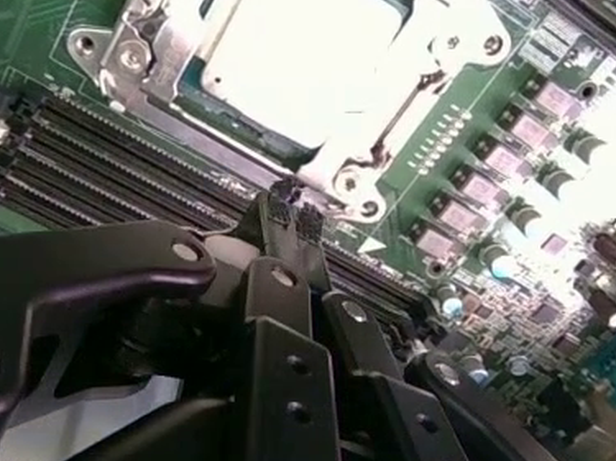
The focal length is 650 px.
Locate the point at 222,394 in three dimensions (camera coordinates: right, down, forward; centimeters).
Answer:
(-1.3, 2.4, 9.5)

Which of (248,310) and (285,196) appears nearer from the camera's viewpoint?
(248,310)

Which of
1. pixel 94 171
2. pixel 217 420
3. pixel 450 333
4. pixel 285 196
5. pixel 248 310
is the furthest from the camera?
pixel 450 333

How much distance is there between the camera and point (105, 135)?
0.588 feet

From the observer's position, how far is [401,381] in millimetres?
114

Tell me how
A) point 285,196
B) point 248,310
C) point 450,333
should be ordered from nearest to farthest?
point 248,310 → point 285,196 → point 450,333

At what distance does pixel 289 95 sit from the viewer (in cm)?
17.5

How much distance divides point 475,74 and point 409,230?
0.161ft

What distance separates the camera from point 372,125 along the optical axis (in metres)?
0.18

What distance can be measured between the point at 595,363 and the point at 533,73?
10.9 cm

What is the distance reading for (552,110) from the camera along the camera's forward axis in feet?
0.62

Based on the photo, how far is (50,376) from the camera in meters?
0.09

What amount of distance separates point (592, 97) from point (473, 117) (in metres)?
0.03

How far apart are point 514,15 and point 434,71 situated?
0.03 metres

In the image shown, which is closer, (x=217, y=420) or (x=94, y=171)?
(x=217, y=420)

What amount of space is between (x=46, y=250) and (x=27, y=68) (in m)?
0.10

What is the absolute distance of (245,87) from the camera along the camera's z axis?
0.567 feet

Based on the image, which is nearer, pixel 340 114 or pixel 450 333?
pixel 340 114

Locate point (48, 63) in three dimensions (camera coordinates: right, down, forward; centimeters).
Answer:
(-7.0, -4.5, 17.0)

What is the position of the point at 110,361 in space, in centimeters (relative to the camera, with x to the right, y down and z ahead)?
(-3.3, 2.2, 10.5)

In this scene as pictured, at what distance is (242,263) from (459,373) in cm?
4.7

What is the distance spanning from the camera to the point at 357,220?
0.20 m

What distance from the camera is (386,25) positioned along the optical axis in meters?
0.17
